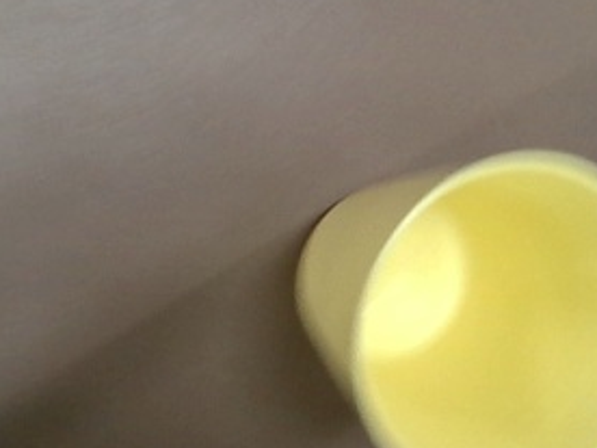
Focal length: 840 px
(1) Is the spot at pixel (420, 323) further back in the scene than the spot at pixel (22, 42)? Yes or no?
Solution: Yes
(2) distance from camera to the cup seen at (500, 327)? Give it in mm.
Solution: 243
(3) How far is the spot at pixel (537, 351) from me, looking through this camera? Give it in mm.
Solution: 230
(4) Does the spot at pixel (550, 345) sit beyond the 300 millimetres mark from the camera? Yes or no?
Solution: No
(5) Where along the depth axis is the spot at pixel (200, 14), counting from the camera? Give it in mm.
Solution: 234
